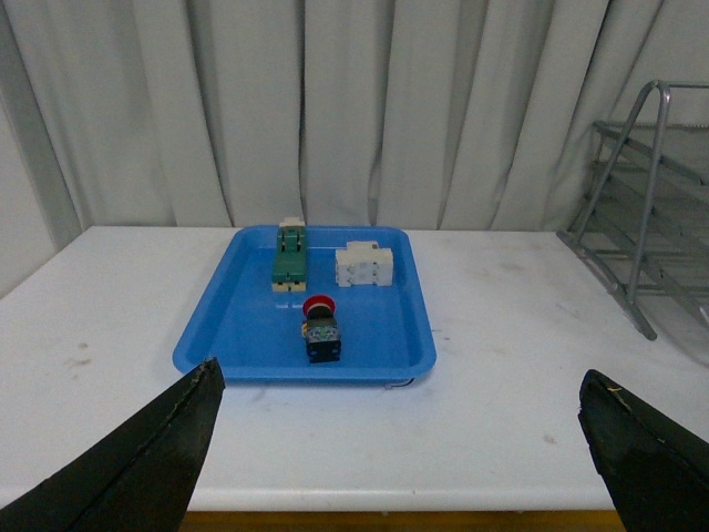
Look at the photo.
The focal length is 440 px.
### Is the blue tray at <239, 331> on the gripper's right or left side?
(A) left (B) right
(A) left

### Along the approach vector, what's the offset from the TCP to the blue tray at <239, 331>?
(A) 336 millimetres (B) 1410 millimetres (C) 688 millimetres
(A) 336 millimetres

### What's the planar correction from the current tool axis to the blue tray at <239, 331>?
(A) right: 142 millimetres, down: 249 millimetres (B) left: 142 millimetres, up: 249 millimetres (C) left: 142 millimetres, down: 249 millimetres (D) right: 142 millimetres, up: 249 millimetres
(C) left: 142 millimetres, down: 249 millimetres

